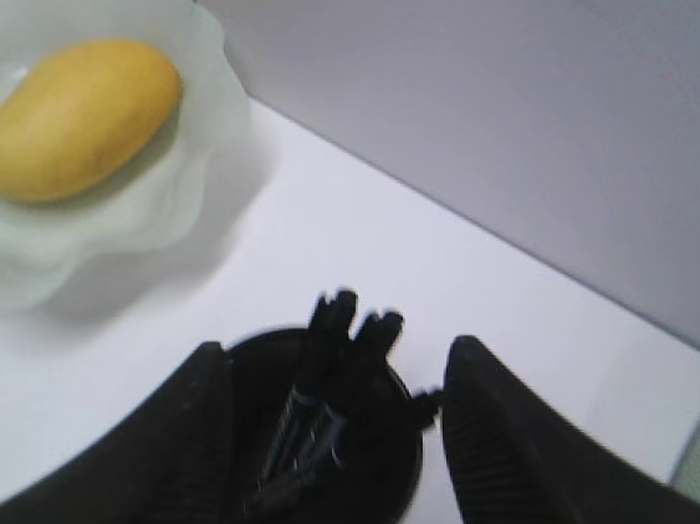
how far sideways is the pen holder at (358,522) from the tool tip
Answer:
0.7 cm to the right.
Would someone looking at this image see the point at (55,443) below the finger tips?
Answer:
Yes.
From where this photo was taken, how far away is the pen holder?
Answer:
The pen holder sits about 23.6 cm away.
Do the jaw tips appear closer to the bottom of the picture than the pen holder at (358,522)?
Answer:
No.
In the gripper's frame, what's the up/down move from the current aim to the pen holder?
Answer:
About 11.6 cm down.
